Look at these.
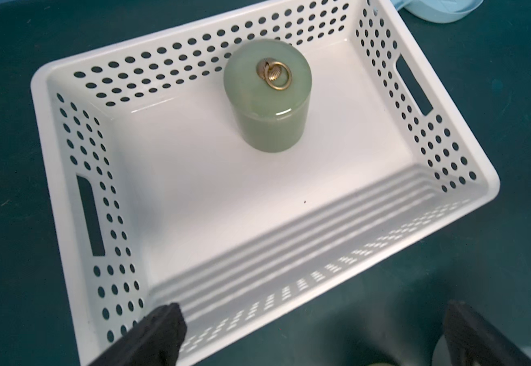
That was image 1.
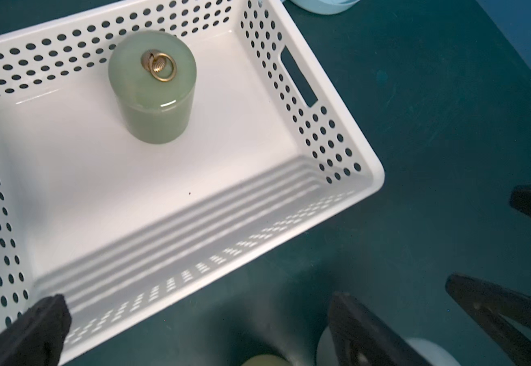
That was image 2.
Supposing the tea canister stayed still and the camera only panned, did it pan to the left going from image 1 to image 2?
no

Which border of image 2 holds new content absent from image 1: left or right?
right

